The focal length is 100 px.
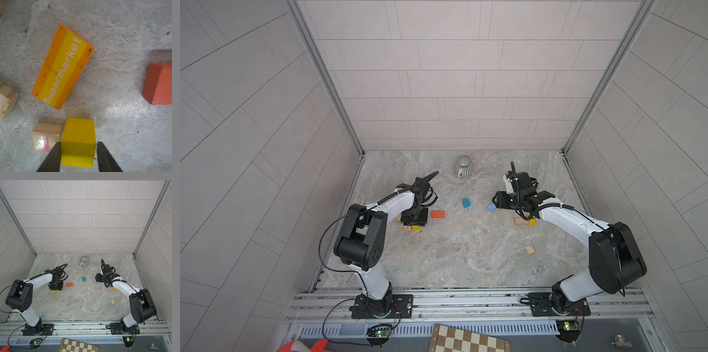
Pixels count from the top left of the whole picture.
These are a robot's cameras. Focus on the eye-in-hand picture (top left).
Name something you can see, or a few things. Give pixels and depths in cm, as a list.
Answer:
- yellow cube [78, 141]: 7.9 cm
- pink-lettered cube [46, 136]: 9.6 cm

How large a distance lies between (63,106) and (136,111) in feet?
0.247

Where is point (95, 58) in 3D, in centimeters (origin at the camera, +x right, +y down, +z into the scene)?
(0.8, -2.1, 8.5)

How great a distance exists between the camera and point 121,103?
99 mm

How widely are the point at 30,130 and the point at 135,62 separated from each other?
0.134 metres

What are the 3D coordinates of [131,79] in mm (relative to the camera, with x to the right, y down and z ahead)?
(41, -5, 91)

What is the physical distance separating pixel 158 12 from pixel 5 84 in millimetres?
141

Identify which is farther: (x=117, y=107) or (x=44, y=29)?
(x=117, y=107)

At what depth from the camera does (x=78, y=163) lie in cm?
8.3

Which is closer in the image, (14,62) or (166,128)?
(14,62)

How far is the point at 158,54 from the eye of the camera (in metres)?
0.084

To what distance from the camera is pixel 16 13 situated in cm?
7.4

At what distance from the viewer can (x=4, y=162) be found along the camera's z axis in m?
0.134

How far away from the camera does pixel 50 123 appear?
0.108m

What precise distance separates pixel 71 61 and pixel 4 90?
0.070 meters

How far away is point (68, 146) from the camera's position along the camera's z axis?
3.10 inches

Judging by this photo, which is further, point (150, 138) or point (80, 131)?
point (150, 138)

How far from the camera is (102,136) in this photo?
0.371ft
